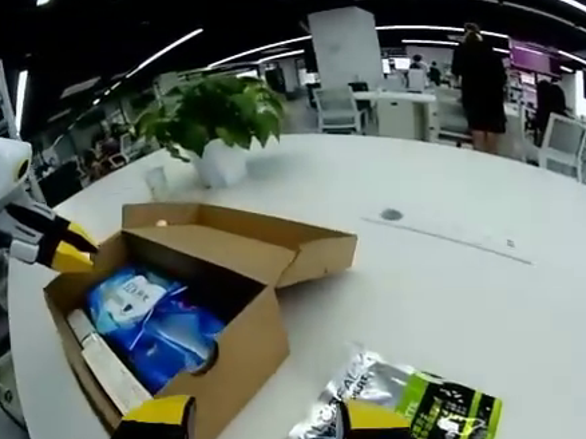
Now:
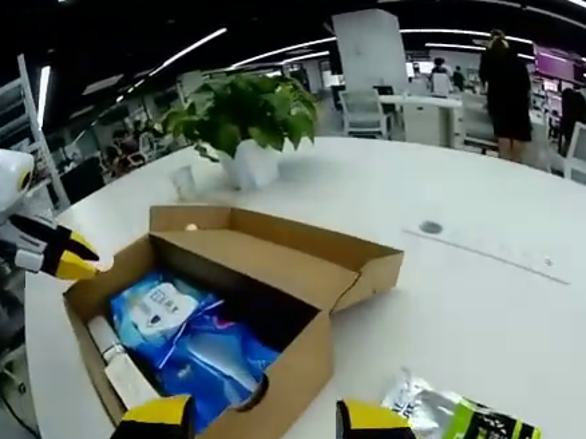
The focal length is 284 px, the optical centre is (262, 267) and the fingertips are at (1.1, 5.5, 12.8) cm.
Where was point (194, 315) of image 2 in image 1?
[162, 301]
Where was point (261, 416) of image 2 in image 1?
[218, 385]
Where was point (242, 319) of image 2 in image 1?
[205, 303]
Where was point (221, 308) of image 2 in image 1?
[185, 293]
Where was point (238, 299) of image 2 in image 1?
[200, 283]
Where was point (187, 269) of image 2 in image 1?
[157, 261]
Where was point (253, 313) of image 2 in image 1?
[213, 296]
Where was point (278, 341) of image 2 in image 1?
[230, 316]
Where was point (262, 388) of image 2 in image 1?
[214, 354]
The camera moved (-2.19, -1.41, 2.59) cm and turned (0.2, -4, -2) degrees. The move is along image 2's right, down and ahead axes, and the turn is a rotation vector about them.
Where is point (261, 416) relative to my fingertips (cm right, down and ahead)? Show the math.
Same point in image 1: (218, 385)
Lens distortion: too large to triangulate
Depth ~ 16.5 cm
Right of the camera ~ -0.1 cm
Down from the camera ~ 9.6 cm
From the fingertips = (right, down, depth) - fingertips = (-0.1, 9.6, 16.5) - (1.1, 5.5, 12.8) = (-1.2, 4.1, 3.7) cm
If I closed now, would that point be between the fingertips? no
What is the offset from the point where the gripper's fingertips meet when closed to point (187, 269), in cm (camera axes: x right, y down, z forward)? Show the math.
Same point in image 1: (157, 261)
Lens distortion: too large to triangulate
Depth ~ 33.0 cm
Right of the camera ~ -8.9 cm
Down from the camera ~ 0.2 cm
From the fingertips = (right, down, depth) - fingertips = (-8.9, 0.2, 33.0) - (1.1, 5.5, 12.8) = (-10.0, -5.3, 20.2) cm
If I closed now, would that point be between the fingertips? no
